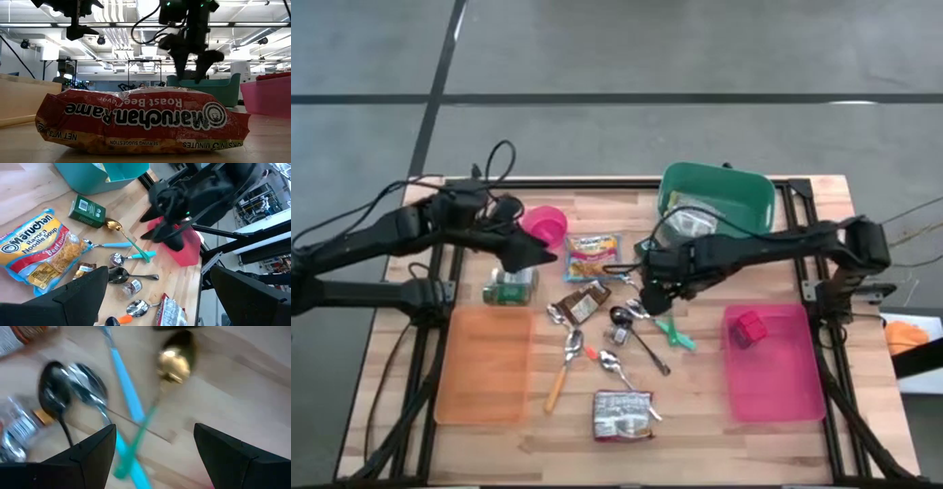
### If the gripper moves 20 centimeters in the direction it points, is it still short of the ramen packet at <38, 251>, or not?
No

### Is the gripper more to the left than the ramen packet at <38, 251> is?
No

